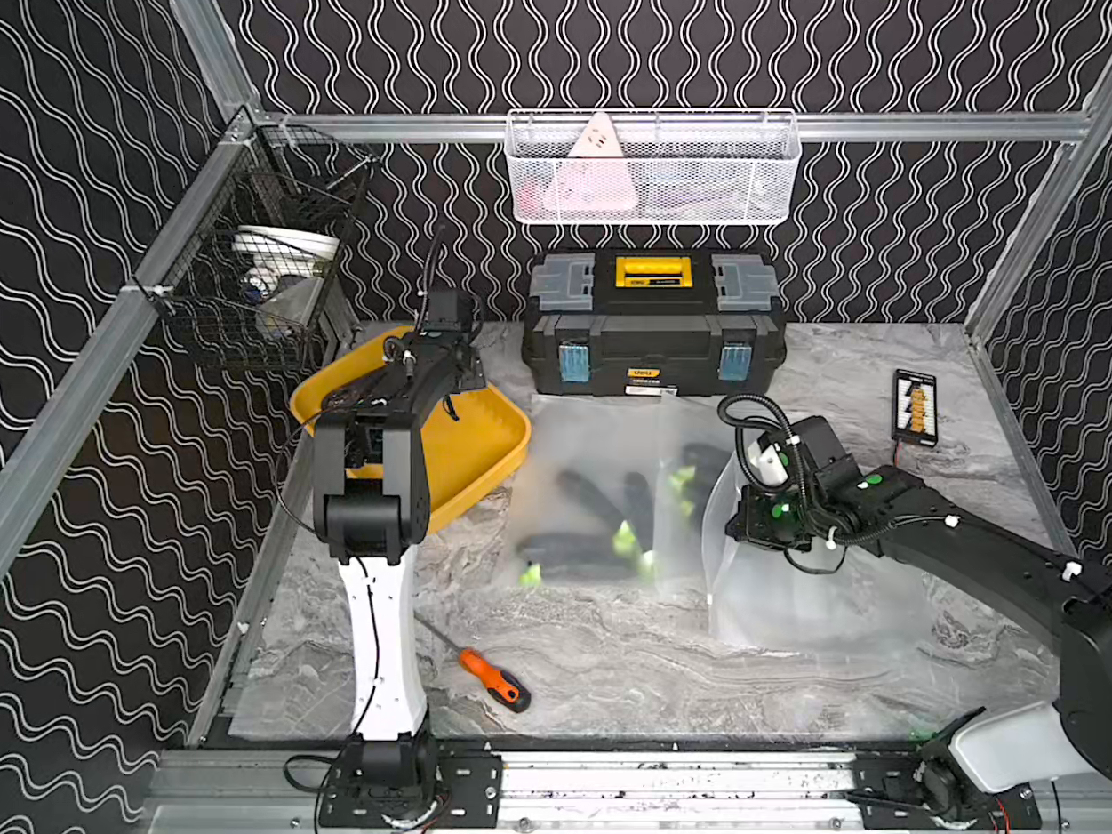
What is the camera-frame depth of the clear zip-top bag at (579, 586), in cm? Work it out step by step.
Actual size: about 20.3 cm
Opposite edges: (505, 582), (653, 591)
Apparent size = sqrt((653 - 505)^2 + (591 - 582)^2) = 148 px
Focal length: about 660 px
Distance = focal length * actual size / apparent size = 660 * 20.3 / 148 = 90.5 cm
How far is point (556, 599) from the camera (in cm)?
90.6
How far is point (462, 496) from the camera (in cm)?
92.9
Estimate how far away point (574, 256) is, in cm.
107.4
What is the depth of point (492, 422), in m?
1.09
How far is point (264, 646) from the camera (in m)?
0.87
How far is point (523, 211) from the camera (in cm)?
92.7
